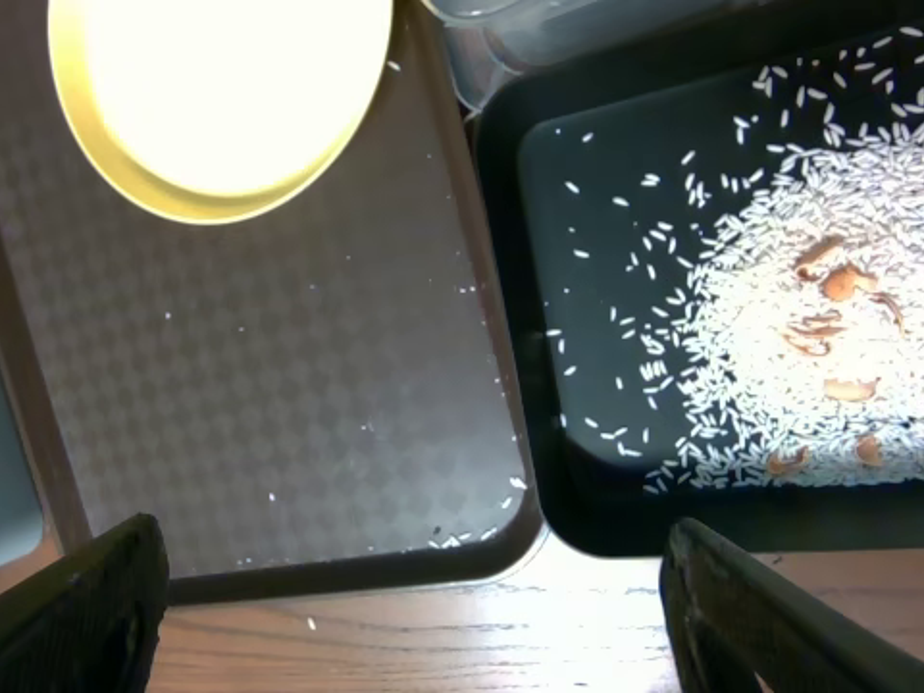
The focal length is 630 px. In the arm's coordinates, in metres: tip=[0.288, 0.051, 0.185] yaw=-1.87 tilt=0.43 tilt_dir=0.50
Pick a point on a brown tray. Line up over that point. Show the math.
Brown tray: at (251, 362)
Where the gripper would land: (545, 370)
Offset right in the image ≈ -0.151 m
Offset up in the image ≈ -0.006 m
Image right, in the arm's axes = (cos(yaw), sin(yaw)) = (cos(-1.87), sin(-1.87)) = (-0.295, -0.956)
Image up, in the arm's axes = (-sin(yaw), cos(yaw)) = (0.956, -0.295)
Move = offset right · image right + offset up · image up = -0.151 · (-0.295, -0.956) + (-0.006) · (0.956, -0.295) = (0.039, 0.146) m
Target = tip + move = (0.288, 0.051) + (0.039, 0.146) = (0.327, 0.197) m
Distance to move = √(0.039² + 0.146²) = 0.151 m
Lined up before the move (within 0.02 m)? 0.151 ≥ 0.02, so no
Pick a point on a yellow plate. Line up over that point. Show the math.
Yellow plate: at (216, 89)
Where the gripper would land: (545, 370)
Offset right in the image ≈ -0.165 m
Offset up in the image ≈ 0.131 m
Image right, in the arm's axes = (cos(yaw), sin(yaw)) = (cos(-1.87), sin(-1.87)) = (-0.295, -0.956)
Image up, in the arm's axes = (-sin(yaw), cos(yaw)) = (0.956, -0.295)
Move = offset right · image right + offset up · image up = -0.165 · (-0.295, -0.956) + 0.131 · (0.956, -0.295) = (0.174, 0.119) m
Target = tip + move = (0.288, 0.051) + (0.174, 0.119) = (0.462, 0.170) m
Distance to move = √(0.174² + 0.119²) = 0.211 m
Lined up before the move (within 0.02 m)? 0.211 ≥ 0.02, so no
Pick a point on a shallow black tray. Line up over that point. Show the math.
Shallow black tray: at (653, 95)
Where the gripper would land: (545, 370)
Offset right in the image ≈ 0.038 m
Offset up in the image ≈ 0.114 m
Image right, in the arm's axes = (cos(yaw), sin(yaw)) = (cos(-1.87), sin(-1.87)) = (-0.295, -0.956)
Image up, in the arm's axes = (-sin(yaw), cos(yaw)) = (0.956, -0.295)
Move = offset right · image right + offset up · image up = 0.038 · (-0.295, -0.956) + 0.114 · (0.956, -0.295) = (0.098, -0.070) m
Target = tip + move = (0.288, 0.051) + (0.098, -0.070) = (0.386, -0.019) m
Distance to move = √(0.098² + (-0.070)²) = 0.120 m
Lined up before the move (within 0.02 m)? 0.120 ≥ 0.02, so no
